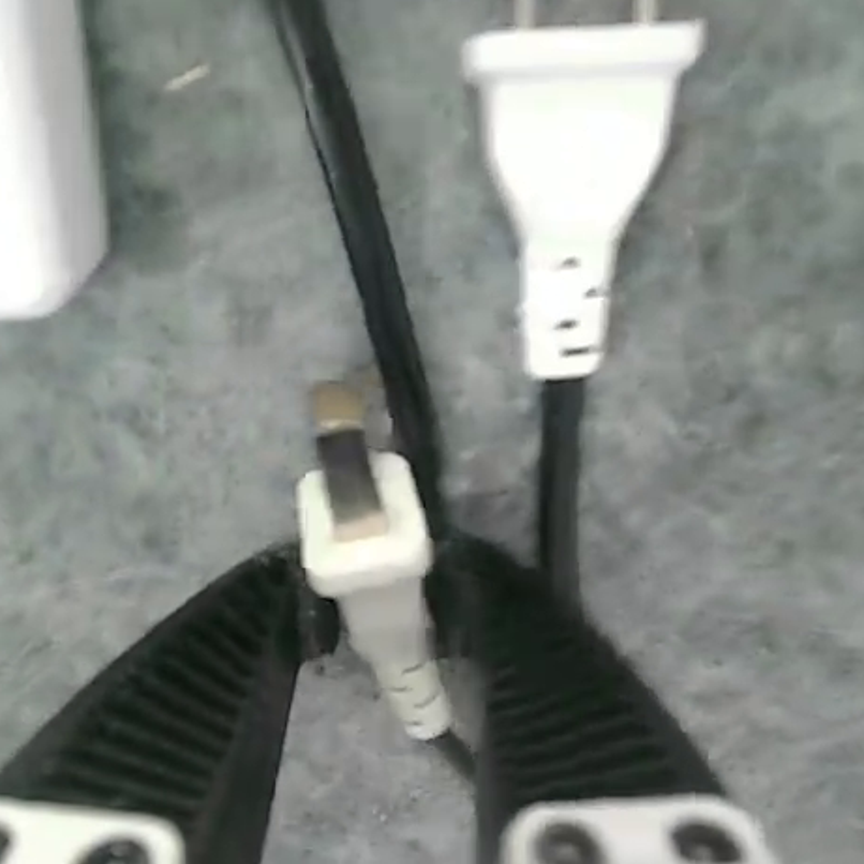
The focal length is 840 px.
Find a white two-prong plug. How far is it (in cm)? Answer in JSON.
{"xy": [576, 100], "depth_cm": 8.6}
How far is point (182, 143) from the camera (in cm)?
9.6
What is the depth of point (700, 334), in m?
0.106
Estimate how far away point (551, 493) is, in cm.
11.2
